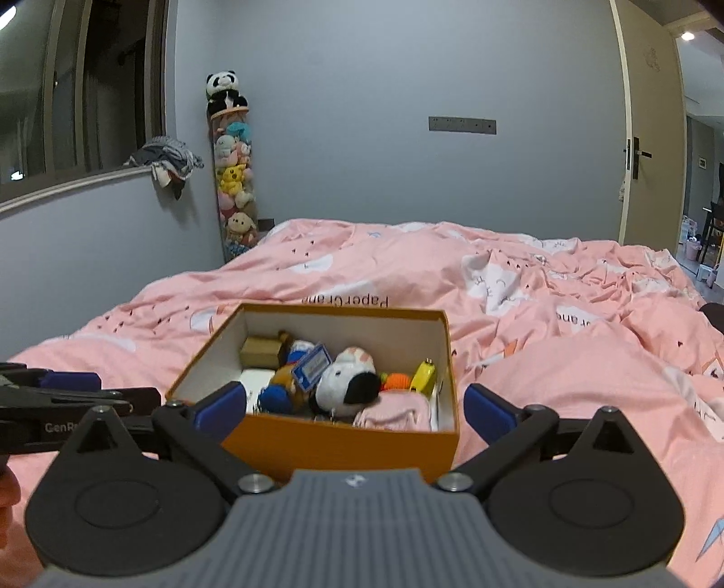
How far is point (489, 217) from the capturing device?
1991 mm

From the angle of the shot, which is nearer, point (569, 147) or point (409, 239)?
point (409, 239)

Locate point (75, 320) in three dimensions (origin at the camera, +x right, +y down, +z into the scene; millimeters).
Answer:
(-1232, 69, 1092)

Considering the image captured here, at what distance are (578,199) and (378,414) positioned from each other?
2.142 metres

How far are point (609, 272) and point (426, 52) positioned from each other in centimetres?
174.2

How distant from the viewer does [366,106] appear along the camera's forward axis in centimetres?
186.6

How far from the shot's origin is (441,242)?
0.766 meters

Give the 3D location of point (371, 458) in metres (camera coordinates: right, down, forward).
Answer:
(0.012, 0.142, 0.290)

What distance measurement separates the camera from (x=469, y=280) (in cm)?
69.7

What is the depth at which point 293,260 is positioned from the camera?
886 millimetres

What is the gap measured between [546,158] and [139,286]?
2476mm

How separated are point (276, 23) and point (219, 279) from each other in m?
2.106

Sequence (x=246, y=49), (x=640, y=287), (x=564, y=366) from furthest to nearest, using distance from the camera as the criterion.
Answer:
(x=246, y=49)
(x=640, y=287)
(x=564, y=366)

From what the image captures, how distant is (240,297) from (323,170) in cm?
165.5

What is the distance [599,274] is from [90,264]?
1.933m

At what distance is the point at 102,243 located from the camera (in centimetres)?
122.7

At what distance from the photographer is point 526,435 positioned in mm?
71

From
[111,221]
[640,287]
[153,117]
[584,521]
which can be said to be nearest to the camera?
[584,521]

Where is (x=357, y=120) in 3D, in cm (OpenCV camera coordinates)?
(-0.4, -116.8, 191.2)

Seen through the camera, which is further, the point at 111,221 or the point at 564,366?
the point at 111,221

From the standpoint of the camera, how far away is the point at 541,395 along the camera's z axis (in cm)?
28.2

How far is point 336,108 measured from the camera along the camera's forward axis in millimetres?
1899

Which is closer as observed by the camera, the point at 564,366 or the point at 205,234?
the point at 564,366
